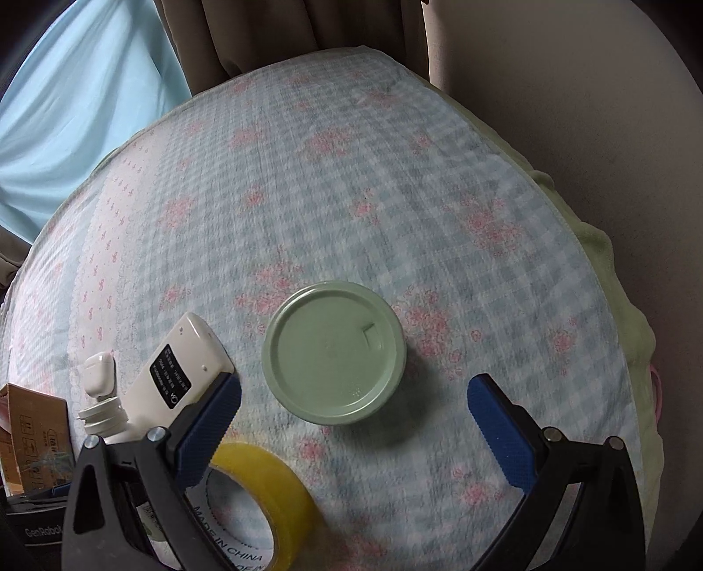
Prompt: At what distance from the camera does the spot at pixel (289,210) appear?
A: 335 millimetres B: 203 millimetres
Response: B: 203 millimetres

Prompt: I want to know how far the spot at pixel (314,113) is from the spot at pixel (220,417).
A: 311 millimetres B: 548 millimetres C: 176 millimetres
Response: A: 311 millimetres

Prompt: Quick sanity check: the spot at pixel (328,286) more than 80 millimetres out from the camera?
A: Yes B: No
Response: A: Yes

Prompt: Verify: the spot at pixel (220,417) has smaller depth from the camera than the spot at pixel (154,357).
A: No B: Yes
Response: B: Yes

